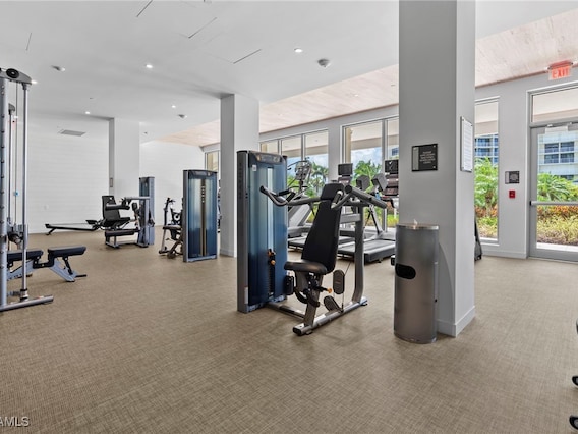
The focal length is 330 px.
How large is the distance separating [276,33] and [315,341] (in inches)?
150

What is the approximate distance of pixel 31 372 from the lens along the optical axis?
7.04 feet

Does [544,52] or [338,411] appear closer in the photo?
[338,411]

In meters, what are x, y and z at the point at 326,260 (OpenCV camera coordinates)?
(0.33, 0.39, 2.93)

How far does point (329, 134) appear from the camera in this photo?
9.26m

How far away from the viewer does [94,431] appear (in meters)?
1.62

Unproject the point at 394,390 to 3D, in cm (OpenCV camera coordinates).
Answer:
(63, 104, 197)

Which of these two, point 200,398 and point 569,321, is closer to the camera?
point 200,398

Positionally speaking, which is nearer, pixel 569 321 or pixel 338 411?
pixel 338 411

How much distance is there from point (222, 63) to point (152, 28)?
1278 mm

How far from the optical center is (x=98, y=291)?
4.03 meters

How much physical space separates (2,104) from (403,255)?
4057 mm

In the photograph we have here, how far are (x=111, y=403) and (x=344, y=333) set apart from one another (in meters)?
1.77

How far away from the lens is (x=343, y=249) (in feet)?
19.4

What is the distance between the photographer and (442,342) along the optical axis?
2.63 metres

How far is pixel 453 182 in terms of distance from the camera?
2.71 meters

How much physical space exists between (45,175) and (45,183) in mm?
265

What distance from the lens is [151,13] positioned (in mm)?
3823

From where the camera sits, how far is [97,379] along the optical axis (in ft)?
6.80

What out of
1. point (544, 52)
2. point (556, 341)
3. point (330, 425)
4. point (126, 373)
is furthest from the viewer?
point (544, 52)

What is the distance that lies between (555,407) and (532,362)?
55cm

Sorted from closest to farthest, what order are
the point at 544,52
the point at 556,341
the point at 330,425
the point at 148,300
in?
the point at 330,425 < the point at 556,341 < the point at 148,300 < the point at 544,52

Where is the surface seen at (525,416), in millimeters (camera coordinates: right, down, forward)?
(1256, 1056, 1755)
